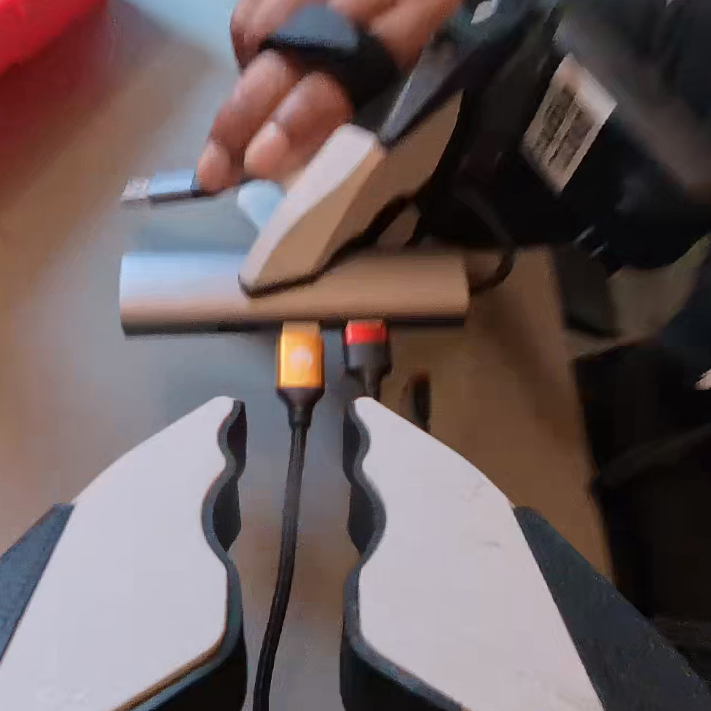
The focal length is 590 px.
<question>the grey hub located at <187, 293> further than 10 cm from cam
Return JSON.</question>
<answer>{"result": true}</answer>
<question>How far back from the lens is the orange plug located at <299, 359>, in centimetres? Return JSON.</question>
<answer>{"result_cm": 17.7}</answer>
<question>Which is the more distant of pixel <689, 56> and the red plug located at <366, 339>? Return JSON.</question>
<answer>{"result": "pixel <689, 56>"}</answer>
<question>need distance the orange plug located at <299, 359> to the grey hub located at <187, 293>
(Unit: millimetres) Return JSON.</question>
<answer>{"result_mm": 41}</answer>
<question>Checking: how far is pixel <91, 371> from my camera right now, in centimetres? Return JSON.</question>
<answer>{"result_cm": 21.8}</answer>
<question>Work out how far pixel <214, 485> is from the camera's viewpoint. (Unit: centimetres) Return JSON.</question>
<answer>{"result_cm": 9.4}</answer>
